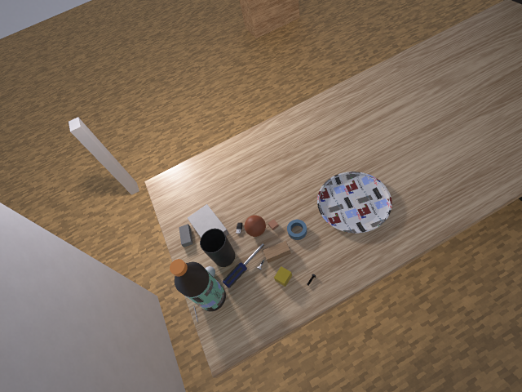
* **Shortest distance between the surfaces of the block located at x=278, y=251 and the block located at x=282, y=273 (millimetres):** 30 mm
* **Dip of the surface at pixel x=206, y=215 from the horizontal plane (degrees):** 0 deg
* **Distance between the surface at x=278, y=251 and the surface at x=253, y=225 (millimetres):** 91 mm
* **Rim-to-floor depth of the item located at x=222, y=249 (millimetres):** 94 mm
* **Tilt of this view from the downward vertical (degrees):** 34 deg
